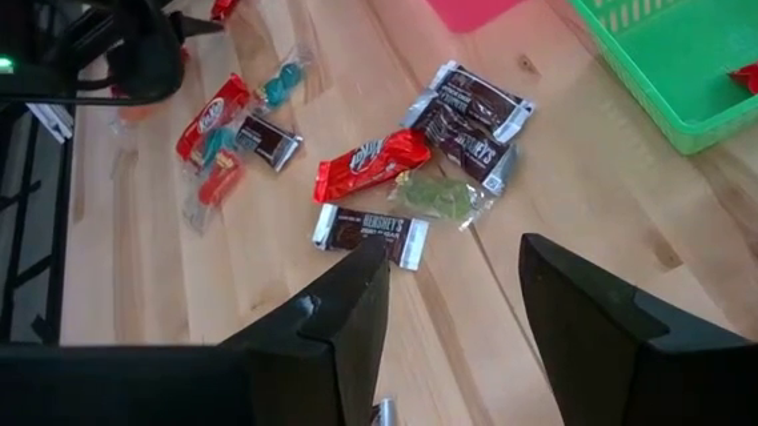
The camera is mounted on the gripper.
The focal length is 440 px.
Which way, left or right, would I slide the gripper in a photo edit to move it toward the dark wrapper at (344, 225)? Return JSON.

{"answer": "left"}

Would the test x > width / 2 evaluate to true for the green basket at (690, 11)? Return JSON.

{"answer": "yes"}

To tow the green basket at (690, 11) further from the centre of the photo, which side of it should the rope be tied to, left or right? Return JSON.

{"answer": "right"}

